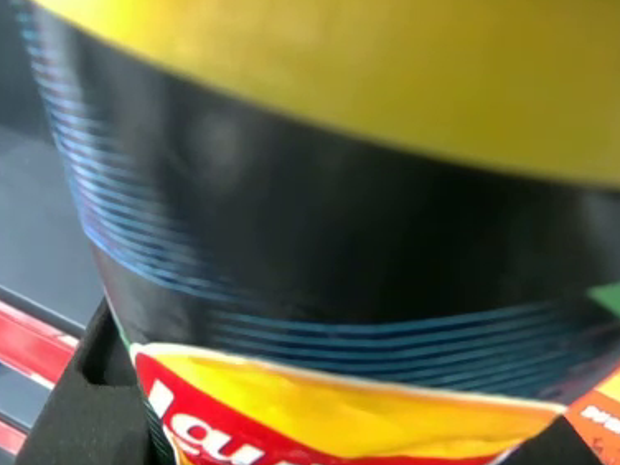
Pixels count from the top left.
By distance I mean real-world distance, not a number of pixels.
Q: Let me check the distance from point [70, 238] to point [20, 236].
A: 34 millimetres.
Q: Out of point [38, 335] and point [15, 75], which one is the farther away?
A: Point [15, 75].
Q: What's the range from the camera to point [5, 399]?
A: 632 millimetres.
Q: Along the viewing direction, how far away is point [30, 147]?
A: 401 millimetres.
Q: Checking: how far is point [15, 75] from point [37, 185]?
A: 137 millimetres.
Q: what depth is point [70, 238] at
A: 358 millimetres.
